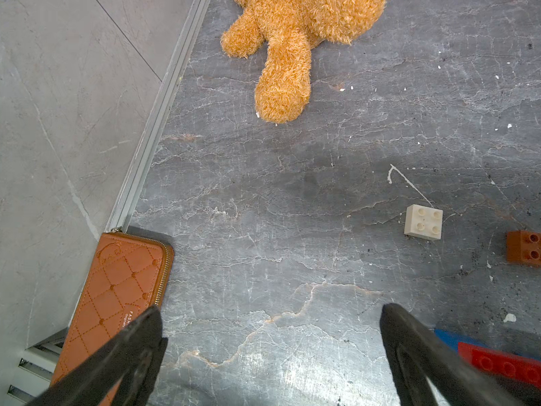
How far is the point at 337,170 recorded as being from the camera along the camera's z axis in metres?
0.30

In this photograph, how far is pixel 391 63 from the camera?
326 millimetres

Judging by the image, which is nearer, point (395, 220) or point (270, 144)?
point (395, 220)

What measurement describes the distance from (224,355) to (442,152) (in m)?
0.36

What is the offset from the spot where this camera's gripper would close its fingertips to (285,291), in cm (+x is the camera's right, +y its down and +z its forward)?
(1.7, 5.4, 18.5)

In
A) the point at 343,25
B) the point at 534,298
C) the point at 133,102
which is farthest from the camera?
the point at 133,102

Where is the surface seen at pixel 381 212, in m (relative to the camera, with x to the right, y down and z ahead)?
(0.141, 0.011, 0.284)

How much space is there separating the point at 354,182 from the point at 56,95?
39.2cm

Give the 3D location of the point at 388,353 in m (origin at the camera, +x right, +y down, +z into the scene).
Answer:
(0.048, 0.057, 0.094)

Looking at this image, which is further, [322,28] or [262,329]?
[262,329]

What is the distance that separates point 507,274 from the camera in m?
0.25

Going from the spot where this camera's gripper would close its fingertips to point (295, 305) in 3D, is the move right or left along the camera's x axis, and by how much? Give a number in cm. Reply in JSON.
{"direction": "right", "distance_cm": 2.8}

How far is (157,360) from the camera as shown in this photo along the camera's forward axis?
97mm

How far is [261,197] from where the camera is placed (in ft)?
1.02

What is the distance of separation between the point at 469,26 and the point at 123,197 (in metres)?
0.60

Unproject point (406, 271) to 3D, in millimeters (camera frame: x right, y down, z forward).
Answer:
(160, 75, 265)

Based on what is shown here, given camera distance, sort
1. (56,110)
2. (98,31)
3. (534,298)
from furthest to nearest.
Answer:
1. (98,31)
2. (56,110)
3. (534,298)

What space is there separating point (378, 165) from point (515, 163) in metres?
0.16

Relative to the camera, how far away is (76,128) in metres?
0.32

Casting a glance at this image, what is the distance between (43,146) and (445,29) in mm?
574

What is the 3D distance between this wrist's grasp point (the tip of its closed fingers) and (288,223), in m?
0.20

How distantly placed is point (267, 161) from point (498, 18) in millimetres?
389

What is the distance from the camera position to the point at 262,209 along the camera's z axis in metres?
0.31

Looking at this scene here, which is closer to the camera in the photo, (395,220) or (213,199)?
(395,220)

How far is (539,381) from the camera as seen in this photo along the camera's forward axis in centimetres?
18.2

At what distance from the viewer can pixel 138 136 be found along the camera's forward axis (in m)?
0.42

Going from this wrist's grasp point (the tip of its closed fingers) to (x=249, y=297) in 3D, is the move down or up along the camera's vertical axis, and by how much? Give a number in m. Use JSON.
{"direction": "down", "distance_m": 0.063}
